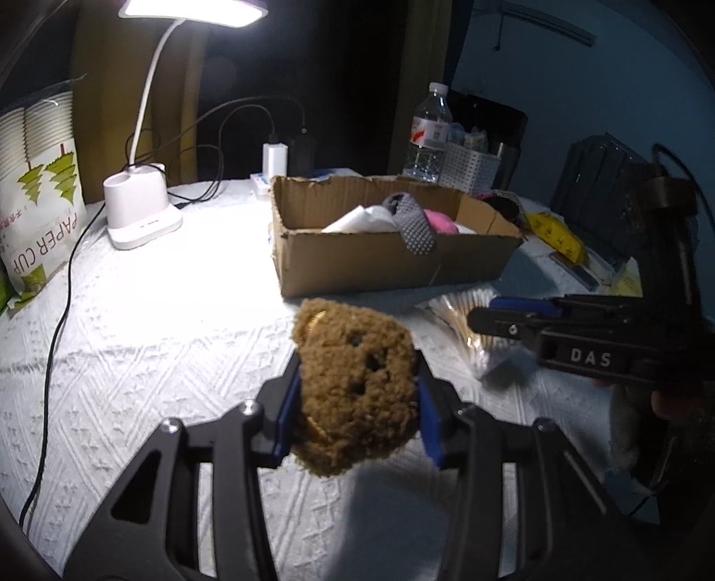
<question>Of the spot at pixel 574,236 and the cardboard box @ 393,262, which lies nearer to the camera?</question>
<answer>The cardboard box @ 393,262</answer>
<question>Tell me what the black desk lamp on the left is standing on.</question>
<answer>The lamp is actually white, and it stands on the cloth-covered table.</answer>
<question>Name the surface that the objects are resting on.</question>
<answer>They are on a table covered with a white patterned cloth.</answer>
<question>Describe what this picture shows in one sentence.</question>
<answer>A gripper holds a fuzzy brown object over a table with a white cloth, with an open cardboard box, a lit lamp, a bag of paper cups and another gripper nearby.</answer>
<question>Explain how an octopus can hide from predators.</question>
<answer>An octopus can change its skin colour and texture to blend in with its surroundings.</answer>
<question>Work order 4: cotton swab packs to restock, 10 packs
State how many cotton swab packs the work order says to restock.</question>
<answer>10 packs</answer>
